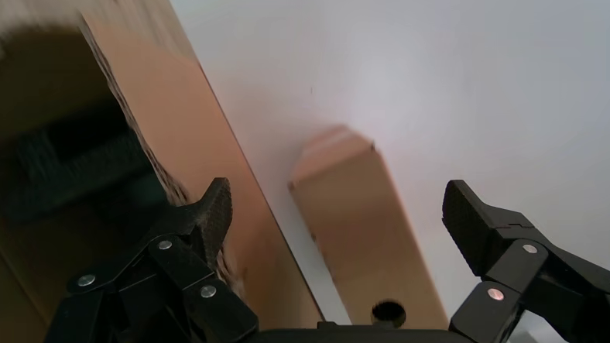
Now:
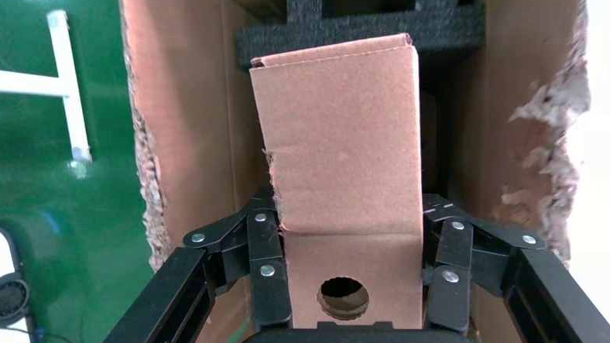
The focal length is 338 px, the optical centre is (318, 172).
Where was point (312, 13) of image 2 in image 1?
[50, 160]
